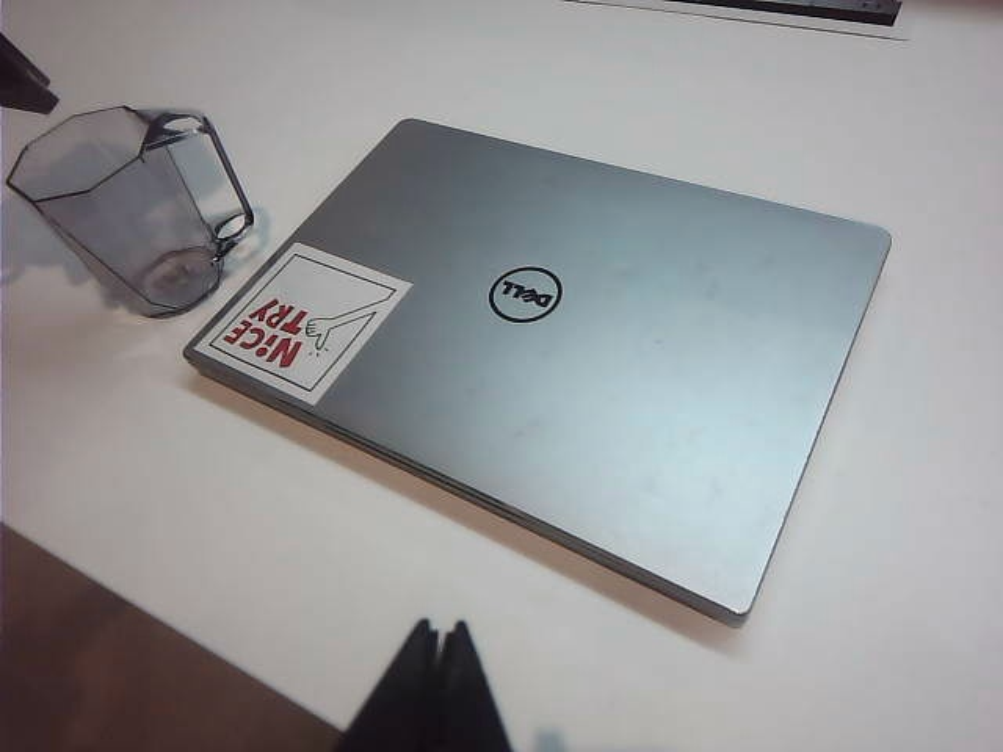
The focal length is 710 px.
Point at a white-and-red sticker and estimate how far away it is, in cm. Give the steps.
Pixel: (298, 328)
Edges: (254, 376), (349, 261)
Apparent size = √((349 − 254)² + (376 − 261)²) = 149 px
Physical size ≈ 8.9 cm
Depth = focal length × physical size ÷ apparent size = 710 × 8.9 ÷ 149 = 42.4 cm
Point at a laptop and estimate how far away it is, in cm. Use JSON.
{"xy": [597, 348], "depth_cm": 36.2}
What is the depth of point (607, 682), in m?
0.29
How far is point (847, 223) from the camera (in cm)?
38.7
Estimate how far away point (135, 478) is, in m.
0.38
